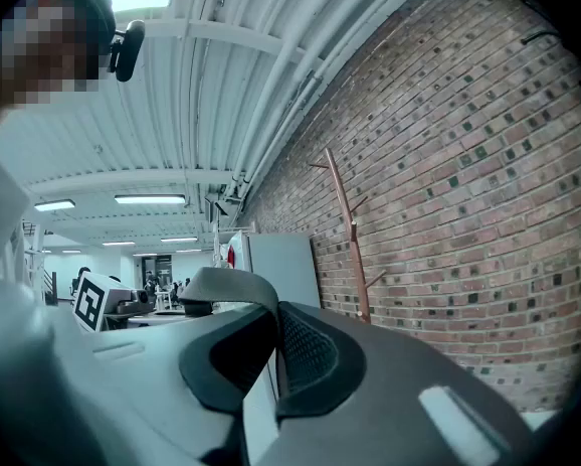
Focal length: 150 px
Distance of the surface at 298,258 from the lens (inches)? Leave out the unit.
42.9
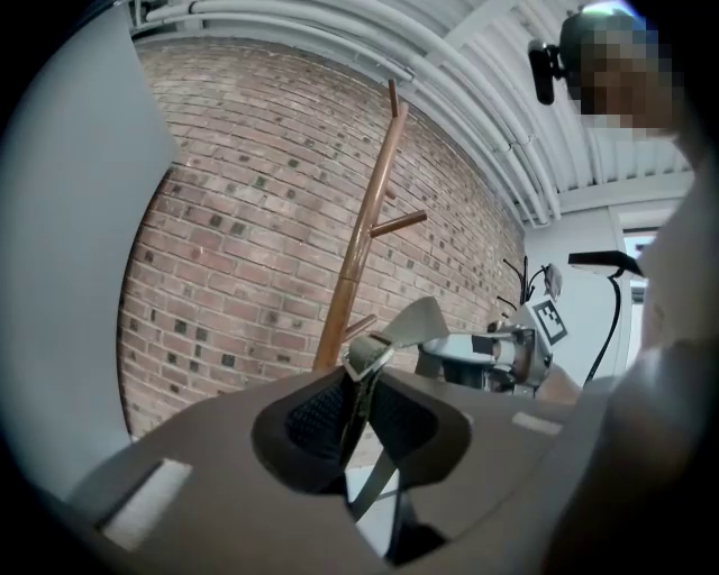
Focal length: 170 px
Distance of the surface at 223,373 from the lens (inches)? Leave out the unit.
16.8
